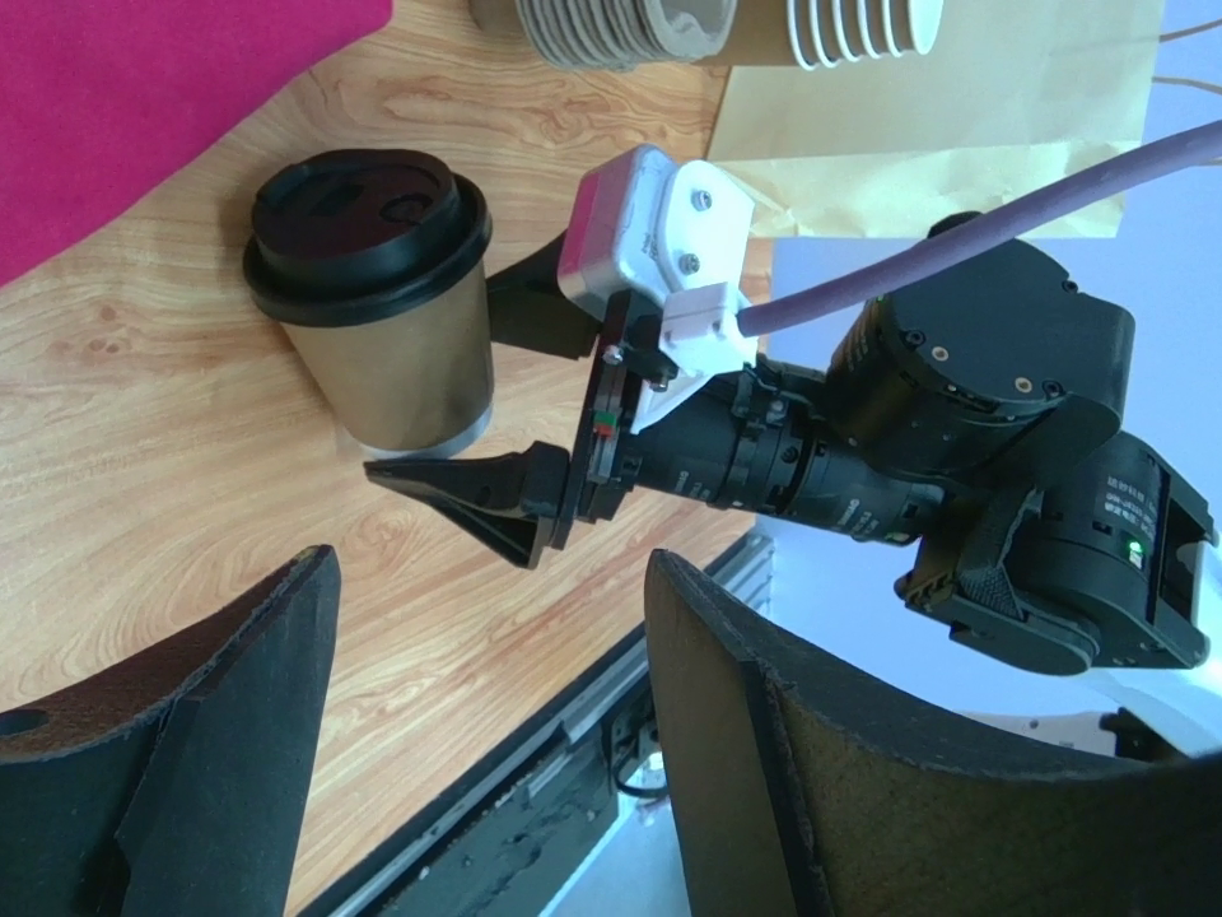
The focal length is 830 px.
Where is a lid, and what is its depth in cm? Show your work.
Location: (367, 243)
Edges: (252, 238), (488, 238)
Span in the image = 488 − 252 = 236 px
True span ≈ 7.9 cm
Depth = focal length × true span / span in the image = 830 × 7.9 / 236 = 27.8 cm
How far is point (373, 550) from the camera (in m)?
0.392
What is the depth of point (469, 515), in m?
0.338
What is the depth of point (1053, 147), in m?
0.514
